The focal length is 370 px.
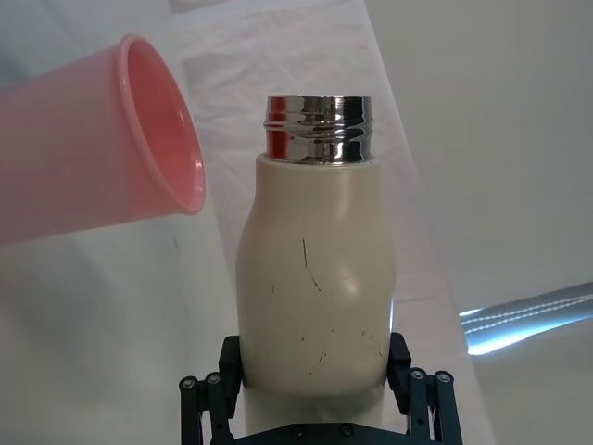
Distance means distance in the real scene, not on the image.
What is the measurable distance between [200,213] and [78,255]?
0.245 m

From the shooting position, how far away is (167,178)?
6.37 inches

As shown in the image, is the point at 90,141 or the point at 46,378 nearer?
the point at 90,141

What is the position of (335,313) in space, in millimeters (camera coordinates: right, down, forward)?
(13, 31, 132)

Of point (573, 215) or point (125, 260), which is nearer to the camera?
point (125, 260)

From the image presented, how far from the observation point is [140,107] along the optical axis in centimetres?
15.6

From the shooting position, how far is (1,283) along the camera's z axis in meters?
0.143

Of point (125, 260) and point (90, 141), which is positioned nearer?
point (90, 141)

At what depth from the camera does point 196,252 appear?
38.7cm

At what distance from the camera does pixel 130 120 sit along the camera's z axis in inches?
4.21

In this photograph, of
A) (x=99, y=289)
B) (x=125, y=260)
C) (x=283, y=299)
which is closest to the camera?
(x=283, y=299)

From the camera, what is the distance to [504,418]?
744mm

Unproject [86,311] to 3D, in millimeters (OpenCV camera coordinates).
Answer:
(-111, 43, 189)

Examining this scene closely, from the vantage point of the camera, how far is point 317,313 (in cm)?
13.2

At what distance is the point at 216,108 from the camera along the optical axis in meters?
0.583

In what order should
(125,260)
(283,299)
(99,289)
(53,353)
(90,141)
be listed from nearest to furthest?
(90,141) < (283,299) < (53,353) < (99,289) < (125,260)

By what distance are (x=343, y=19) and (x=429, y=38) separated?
0.289 m

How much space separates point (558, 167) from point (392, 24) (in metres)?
0.463

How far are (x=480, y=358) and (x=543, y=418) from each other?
172mm

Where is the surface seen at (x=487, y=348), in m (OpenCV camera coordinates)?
(0.385, 0.245, 0.741)

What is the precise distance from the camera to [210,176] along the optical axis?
0.572 metres

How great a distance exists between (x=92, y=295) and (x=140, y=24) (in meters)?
0.341

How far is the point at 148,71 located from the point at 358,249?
108 millimetres
